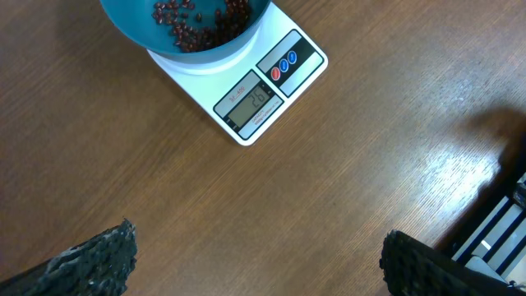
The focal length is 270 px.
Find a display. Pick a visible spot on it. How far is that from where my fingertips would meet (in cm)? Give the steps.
Where the fingertips would meet: pixel (261, 243), depth ≈ 9.5 cm
Display: pixel (256, 98), depth ≈ 31.8 cm
Forward = object depth - fingertip depth = 31.8 - 9.5 = 22.3 cm
Right of the fingertips ≈ -0.8 cm
Down from the fingertips ≈ -9.4 cm
Distance = √(forward² + right² + down²) = √(22.3² + (-0.8)² + (-9.4)²) = 24.2 cm
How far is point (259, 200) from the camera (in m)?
0.324
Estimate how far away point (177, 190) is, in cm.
32.3
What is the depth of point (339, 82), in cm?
34.1
